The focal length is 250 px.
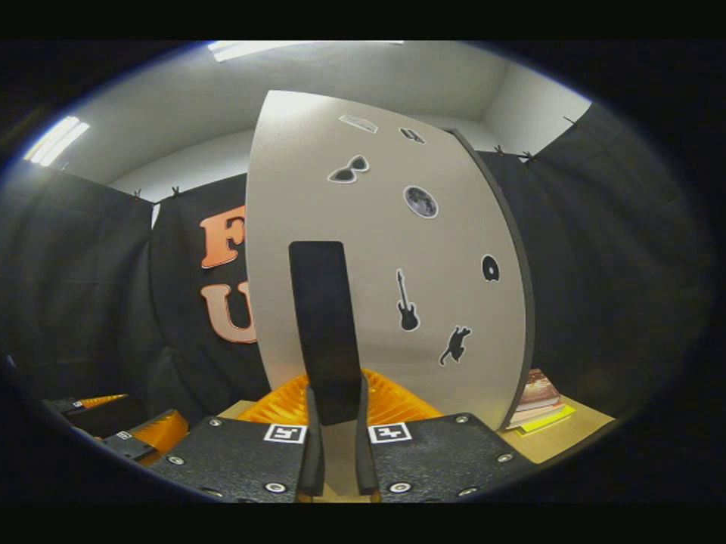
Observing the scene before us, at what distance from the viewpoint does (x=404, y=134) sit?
20.1 cm

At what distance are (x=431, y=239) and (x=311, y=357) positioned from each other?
125 mm

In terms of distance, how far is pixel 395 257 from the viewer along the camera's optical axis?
0.16 metres

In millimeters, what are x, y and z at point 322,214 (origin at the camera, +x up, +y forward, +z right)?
(41, 144, -25)

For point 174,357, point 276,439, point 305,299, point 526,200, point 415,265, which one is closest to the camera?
point 276,439

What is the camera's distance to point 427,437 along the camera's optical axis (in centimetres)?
5.3

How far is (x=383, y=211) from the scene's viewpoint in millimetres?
164

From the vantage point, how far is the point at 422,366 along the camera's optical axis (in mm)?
150

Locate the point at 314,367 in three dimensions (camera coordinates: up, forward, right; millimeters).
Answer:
(-53, 107, -23)

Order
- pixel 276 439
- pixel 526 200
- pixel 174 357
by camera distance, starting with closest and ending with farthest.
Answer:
pixel 276 439 → pixel 174 357 → pixel 526 200

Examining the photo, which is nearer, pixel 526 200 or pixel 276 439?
pixel 276 439

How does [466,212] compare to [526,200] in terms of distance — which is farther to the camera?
[526,200]

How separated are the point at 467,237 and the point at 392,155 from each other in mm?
101

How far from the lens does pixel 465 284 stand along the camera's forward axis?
0.575ft

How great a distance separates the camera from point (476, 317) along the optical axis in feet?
0.57

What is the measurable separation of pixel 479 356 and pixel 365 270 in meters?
0.12

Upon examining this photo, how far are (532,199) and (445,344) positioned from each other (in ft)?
3.96

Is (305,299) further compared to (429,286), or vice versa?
(429,286)

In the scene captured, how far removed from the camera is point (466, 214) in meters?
0.19

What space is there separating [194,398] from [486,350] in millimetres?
881

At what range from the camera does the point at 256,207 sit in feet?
0.42

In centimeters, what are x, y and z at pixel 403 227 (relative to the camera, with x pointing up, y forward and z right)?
(3.6, 16.6, 2.9)

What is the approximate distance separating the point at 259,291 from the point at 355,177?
112 mm
